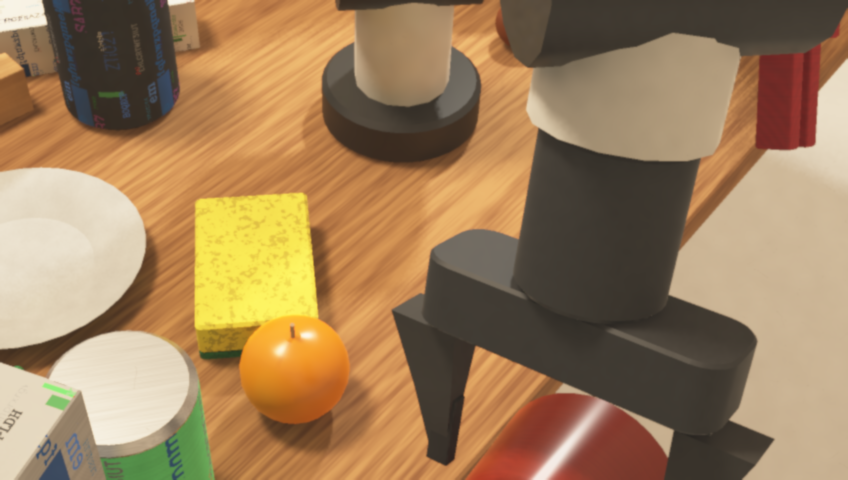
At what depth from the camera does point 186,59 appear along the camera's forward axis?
902 mm

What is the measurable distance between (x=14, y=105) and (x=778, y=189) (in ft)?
4.791

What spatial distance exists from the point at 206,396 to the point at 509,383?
0.179m

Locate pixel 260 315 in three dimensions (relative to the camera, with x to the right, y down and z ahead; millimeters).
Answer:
(-96, 44, 686)

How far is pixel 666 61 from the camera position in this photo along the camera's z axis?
36.5 centimetres

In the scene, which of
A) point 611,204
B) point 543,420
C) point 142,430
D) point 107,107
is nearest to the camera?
point 611,204

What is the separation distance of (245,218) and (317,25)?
25.6 cm

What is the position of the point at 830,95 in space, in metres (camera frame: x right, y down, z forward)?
(0.757, -0.269, 2.177)

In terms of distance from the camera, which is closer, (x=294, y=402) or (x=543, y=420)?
(x=543, y=420)

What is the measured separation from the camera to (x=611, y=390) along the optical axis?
0.416m

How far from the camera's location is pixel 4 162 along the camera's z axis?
813mm

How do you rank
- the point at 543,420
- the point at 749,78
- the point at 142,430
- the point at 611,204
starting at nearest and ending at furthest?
the point at 611,204 < the point at 543,420 < the point at 142,430 < the point at 749,78

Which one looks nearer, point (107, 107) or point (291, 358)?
point (291, 358)

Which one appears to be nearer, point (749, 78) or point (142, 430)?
point (142, 430)

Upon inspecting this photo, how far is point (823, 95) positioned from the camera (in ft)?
7.139

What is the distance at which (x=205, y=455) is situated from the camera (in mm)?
582

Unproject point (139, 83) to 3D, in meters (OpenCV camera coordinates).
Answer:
(-0.198, -0.109, 0.812)

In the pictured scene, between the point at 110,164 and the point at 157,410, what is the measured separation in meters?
0.320

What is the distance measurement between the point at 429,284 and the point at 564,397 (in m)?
0.097

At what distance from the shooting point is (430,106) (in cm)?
82.0

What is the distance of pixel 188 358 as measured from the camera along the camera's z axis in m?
0.565

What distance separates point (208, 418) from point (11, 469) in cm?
23.7

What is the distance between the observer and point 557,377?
0.427 m
